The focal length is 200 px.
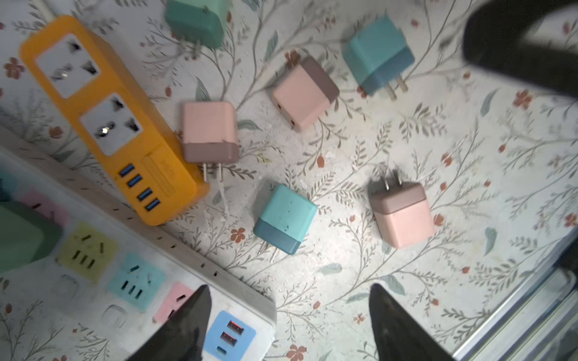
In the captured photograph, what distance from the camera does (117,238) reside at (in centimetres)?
15.8

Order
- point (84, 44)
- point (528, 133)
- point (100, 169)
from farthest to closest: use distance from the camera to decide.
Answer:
point (528, 133), point (100, 169), point (84, 44)

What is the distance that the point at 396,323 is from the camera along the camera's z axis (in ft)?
0.232

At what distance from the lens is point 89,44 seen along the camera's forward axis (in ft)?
0.498

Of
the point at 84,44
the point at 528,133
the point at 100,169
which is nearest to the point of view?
the point at 84,44

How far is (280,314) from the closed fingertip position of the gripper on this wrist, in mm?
126

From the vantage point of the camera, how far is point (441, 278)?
20.7cm

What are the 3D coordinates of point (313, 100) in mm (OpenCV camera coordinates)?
(21, -62, 168)

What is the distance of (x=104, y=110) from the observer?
0.154 metres

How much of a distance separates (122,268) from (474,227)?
0.326m

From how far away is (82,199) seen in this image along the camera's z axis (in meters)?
0.156

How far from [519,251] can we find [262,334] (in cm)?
27.2

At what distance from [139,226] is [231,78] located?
145mm

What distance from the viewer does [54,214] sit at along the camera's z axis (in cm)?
15.4

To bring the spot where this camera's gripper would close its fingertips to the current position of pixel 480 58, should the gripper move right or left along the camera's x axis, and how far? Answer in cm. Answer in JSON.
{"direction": "right", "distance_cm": 6.2}

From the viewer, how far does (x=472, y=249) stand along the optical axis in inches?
8.21

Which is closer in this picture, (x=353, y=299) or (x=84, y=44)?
(x=84, y=44)

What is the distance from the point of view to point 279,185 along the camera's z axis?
0.565ft

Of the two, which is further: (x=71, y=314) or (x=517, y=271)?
(x=517, y=271)

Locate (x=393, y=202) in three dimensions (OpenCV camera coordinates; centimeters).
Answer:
(9.0, 1.8, 17.5)

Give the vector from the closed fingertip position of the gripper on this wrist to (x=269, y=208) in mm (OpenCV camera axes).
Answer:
(-16, -29, 74)

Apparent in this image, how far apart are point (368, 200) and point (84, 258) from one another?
244 millimetres

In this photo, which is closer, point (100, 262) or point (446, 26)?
point (100, 262)

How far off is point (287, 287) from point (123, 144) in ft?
0.597

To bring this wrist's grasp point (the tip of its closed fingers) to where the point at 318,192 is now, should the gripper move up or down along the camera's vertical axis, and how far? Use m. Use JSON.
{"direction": "up", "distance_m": 0.039}

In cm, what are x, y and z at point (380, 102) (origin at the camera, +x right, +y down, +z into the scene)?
(9.1, -7.1, 19.9)

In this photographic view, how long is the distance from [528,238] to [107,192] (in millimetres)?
421
